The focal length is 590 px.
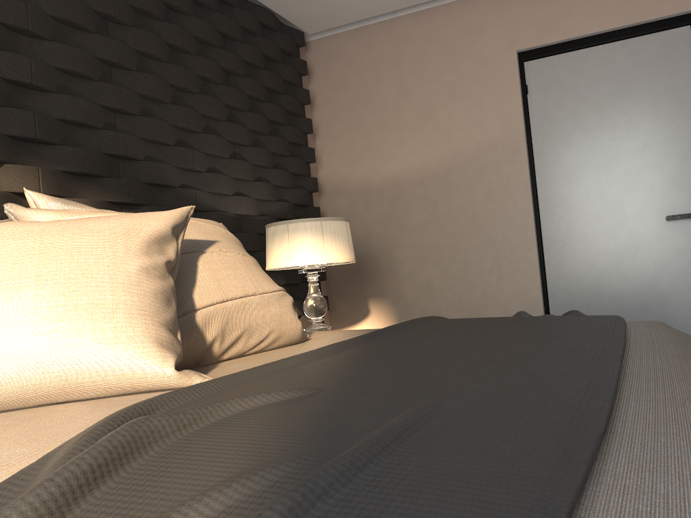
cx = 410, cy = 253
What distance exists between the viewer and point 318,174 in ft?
13.7

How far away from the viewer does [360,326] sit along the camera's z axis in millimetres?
4053

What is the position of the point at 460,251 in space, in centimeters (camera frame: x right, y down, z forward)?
(32, -1, 378)

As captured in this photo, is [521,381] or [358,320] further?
[358,320]

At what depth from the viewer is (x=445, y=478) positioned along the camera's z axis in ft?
1.70

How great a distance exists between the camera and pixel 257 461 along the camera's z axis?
0.59 m

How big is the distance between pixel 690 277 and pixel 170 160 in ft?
9.21

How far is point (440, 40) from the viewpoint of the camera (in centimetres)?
383

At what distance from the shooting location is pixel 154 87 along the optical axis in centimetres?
269

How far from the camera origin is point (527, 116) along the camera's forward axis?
3.66 m

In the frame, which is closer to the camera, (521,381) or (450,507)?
(450,507)

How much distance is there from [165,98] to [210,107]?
31 centimetres

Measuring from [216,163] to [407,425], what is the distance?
2734 mm

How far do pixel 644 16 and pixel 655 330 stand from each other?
98.0 inches

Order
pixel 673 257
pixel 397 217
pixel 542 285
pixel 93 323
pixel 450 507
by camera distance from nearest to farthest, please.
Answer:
1. pixel 450 507
2. pixel 93 323
3. pixel 673 257
4. pixel 542 285
5. pixel 397 217

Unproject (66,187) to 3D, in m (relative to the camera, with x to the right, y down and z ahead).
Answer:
(-1.30, -0.25, 2.25)

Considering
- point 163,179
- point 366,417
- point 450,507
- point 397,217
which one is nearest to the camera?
point 450,507

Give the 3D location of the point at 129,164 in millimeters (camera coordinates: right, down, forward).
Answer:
(-1212, -380, 2556)

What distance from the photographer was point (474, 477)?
52 centimetres

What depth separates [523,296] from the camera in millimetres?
3633

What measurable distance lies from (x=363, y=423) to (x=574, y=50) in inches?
133

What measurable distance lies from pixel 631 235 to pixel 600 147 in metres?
0.55

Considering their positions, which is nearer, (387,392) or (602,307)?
(387,392)
